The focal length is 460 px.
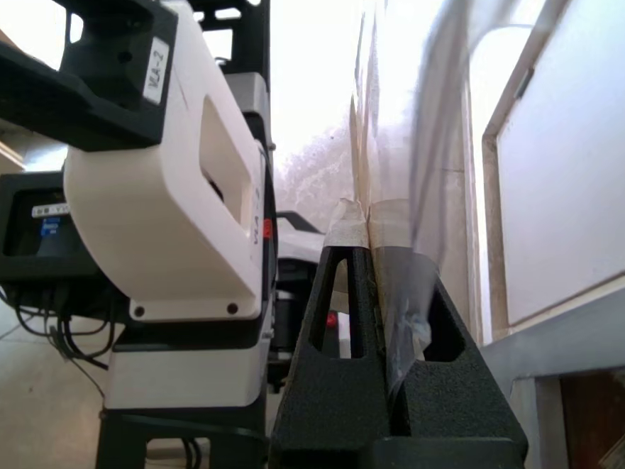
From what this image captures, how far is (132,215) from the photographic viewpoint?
0.925 ft

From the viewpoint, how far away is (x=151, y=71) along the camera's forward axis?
0.26 metres

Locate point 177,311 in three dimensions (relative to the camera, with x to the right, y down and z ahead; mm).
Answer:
(-129, 74, 449)

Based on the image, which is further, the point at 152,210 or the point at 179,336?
the point at 179,336

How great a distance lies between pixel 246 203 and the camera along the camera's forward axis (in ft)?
1.47

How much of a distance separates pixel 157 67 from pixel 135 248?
0.425ft

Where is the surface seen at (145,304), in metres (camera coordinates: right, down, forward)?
(-0.160, 0.067, 0.449)

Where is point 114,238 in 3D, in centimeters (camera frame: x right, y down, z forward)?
(-13.1, 0.2, 31.0)

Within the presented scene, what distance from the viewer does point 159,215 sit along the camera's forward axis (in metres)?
0.28

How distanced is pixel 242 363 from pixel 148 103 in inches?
10.52

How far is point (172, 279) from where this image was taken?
1.286ft

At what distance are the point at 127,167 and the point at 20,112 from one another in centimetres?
5.4

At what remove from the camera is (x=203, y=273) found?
380 mm

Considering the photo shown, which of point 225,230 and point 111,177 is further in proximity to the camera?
point 225,230

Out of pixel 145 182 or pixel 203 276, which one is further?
pixel 203 276

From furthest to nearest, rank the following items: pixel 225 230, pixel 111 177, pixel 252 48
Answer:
pixel 252 48
pixel 225 230
pixel 111 177

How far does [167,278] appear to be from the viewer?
0.39 meters

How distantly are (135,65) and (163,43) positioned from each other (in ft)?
0.09

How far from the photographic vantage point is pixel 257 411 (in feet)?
1.38

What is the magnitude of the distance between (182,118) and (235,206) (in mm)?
172

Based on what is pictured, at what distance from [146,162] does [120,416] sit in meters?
0.28

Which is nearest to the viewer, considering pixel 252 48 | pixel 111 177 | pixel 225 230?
pixel 111 177

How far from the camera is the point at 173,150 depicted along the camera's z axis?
0.27 meters
